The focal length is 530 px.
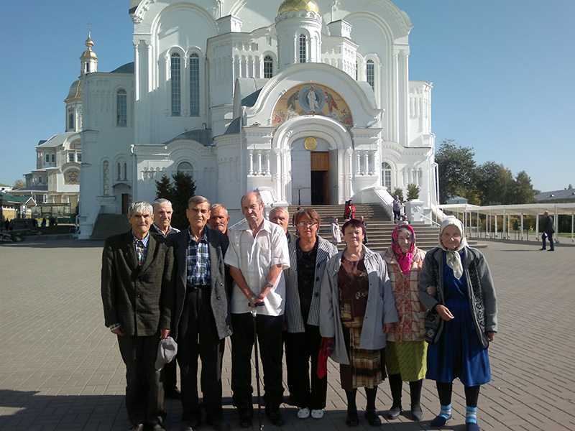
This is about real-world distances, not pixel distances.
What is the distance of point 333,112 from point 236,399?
21743mm

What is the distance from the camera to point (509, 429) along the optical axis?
15.6 feet

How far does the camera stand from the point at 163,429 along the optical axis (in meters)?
4.90

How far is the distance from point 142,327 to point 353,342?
76.6 inches

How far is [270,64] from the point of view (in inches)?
1235

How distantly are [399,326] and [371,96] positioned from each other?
22211mm

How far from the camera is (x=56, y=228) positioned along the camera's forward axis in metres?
45.8

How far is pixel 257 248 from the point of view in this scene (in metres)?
5.05

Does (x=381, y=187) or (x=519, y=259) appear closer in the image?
(x=519, y=259)

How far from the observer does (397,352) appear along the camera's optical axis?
5105 millimetres

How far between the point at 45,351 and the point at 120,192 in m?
28.9

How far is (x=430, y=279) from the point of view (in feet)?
16.2

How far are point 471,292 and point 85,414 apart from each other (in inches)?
152

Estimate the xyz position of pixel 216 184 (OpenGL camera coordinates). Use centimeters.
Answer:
(-402, 177, -3034)

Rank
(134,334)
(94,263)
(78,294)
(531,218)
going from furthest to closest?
(531,218) → (94,263) → (78,294) → (134,334)

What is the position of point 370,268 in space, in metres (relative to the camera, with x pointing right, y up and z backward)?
(0.77, -0.49, -4.96)

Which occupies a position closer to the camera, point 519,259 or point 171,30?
point 519,259

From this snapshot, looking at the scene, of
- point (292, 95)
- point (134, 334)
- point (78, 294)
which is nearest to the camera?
point (134, 334)

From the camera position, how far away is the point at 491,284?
15.9ft

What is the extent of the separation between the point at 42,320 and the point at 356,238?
7045 millimetres

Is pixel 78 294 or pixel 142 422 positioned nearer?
pixel 142 422

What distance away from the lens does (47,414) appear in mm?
5238

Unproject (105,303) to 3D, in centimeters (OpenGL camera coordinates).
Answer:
(-166, -80, -486)
